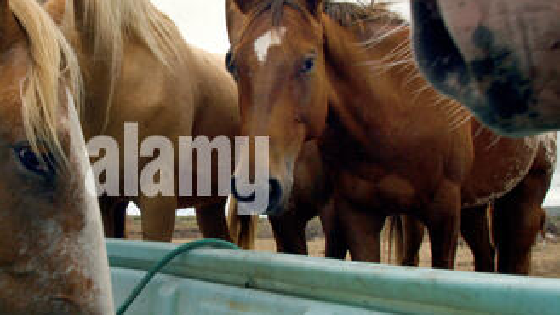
The real width of the green garden hose at pixel (167, 261) is roughly 2 centimeters.
The green garden hose at pixel (167, 261) appears at a camera distance of 276 centimeters.
